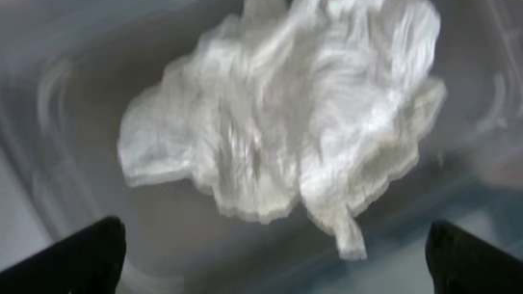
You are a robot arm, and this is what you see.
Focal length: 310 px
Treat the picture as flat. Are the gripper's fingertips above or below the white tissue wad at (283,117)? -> Below.
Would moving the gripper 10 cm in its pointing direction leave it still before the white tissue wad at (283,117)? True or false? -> False.
